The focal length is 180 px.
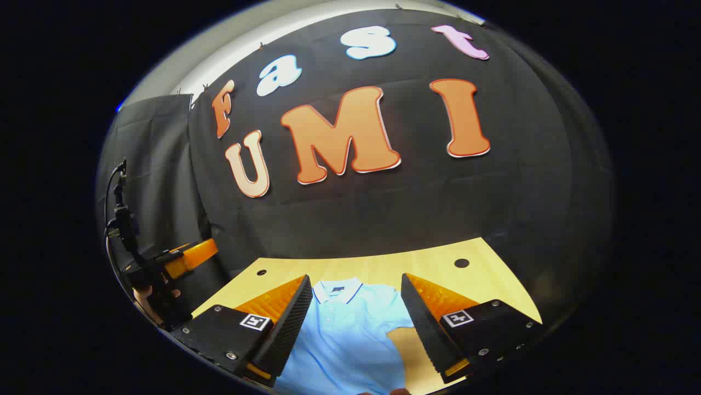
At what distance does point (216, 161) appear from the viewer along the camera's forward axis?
25.19 inches

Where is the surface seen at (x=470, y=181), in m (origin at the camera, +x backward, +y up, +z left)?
(-0.489, 0.076, -0.401)

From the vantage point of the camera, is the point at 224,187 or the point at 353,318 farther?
the point at 224,187

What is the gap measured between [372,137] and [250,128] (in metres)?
0.481

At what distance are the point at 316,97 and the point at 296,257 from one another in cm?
76.9

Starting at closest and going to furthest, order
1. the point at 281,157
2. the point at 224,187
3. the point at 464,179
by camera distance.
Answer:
1. the point at 464,179
2. the point at 281,157
3. the point at 224,187

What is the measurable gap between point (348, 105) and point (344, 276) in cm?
64.9

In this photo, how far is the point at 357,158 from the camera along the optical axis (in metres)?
0.536

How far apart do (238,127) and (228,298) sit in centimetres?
80.7

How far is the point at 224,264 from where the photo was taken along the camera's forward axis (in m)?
0.735

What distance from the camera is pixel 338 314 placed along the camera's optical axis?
14.77 inches

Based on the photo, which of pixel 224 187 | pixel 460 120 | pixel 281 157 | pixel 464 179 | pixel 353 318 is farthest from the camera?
pixel 224 187

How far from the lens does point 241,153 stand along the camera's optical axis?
0.604 metres

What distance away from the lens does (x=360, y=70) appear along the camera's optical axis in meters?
0.415

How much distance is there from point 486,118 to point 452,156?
0.694 feet

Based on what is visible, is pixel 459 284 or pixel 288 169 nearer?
pixel 459 284

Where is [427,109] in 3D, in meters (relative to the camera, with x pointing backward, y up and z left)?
(-0.430, 0.320, -0.234)

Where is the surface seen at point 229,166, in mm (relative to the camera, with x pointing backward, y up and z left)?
(-638, 180, 550)

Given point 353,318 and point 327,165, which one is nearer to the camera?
point 353,318

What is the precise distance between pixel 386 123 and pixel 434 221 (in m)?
0.408

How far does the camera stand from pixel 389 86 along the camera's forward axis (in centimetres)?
42.4

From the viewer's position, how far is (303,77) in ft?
1.475

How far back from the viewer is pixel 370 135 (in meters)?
0.498
